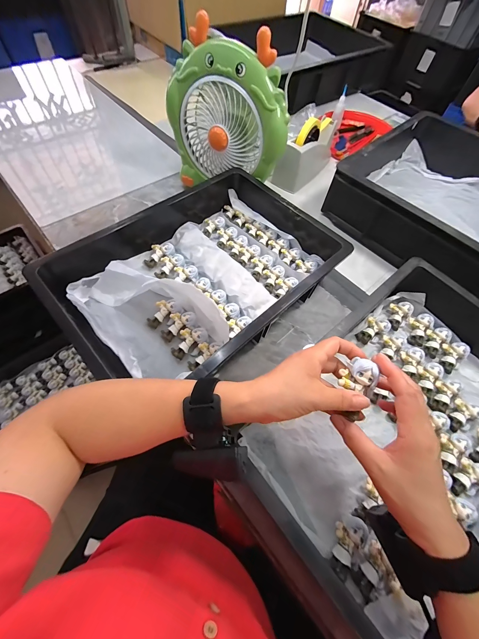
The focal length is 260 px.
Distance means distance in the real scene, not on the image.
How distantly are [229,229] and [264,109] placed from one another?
0.674 feet

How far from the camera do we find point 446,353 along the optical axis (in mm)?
441

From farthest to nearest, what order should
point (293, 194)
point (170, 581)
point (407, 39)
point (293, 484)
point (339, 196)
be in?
1. point (407, 39)
2. point (293, 194)
3. point (339, 196)
4. point (293, 484)
5. point (170, 581)

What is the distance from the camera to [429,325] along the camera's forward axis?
454 mm

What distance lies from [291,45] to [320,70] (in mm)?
428

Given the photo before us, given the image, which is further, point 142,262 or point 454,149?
point 454,149

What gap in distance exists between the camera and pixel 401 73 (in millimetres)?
1635

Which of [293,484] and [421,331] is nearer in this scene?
[293,484]

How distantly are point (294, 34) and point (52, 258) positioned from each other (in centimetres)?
130.3

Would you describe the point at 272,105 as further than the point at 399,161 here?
No

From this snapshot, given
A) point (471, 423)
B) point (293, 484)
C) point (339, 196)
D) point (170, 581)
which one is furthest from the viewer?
point (339, 196)

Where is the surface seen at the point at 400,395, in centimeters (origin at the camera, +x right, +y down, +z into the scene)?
(15.1, 7.1, 23.9)

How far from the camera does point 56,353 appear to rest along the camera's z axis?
2.702ft

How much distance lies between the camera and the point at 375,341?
45.2 centimetres

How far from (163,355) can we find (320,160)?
631 mm

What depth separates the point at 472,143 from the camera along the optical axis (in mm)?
617

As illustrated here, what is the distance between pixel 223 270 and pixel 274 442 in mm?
296

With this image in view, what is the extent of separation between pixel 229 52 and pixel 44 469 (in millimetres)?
594

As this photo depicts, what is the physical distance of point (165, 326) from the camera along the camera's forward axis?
0.424m

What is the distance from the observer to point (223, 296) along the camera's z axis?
441mm

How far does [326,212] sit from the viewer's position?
1.956ft

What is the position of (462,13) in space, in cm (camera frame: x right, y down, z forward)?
(115.9, -158.8, 132.7)

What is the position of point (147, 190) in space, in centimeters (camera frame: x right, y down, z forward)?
(-21.3, -29.8, 59.0)
